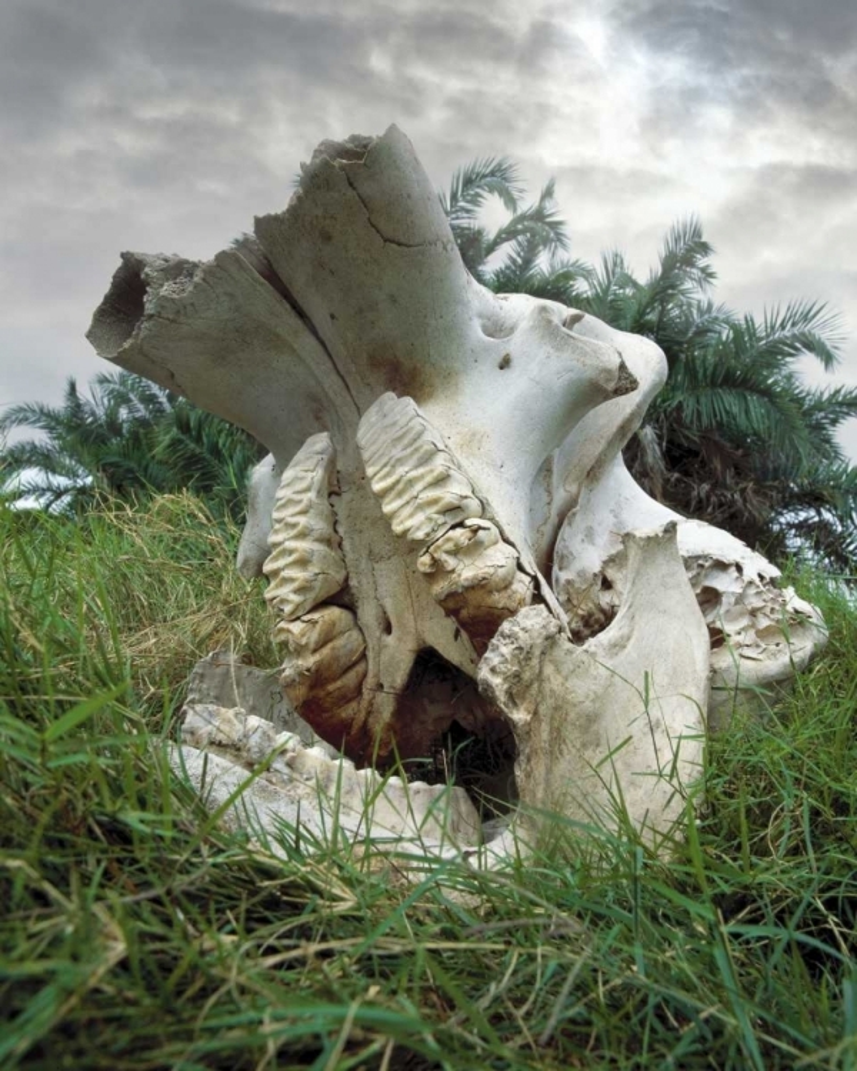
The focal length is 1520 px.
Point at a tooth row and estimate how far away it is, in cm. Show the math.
Pixel: (304, 534)
Endpoints: (294, 619), (314, 436)
Span in the image = sqrt((314 - 294)**2 + (619 - 436)**2) = 184 px
True span ~ 17.0 cm
Depth = focal length * true span / span in the image = 1520 * 17.0 / 184 = 140.4 cm
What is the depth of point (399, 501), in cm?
133.9
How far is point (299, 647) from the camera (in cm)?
138.5
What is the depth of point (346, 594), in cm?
142.9
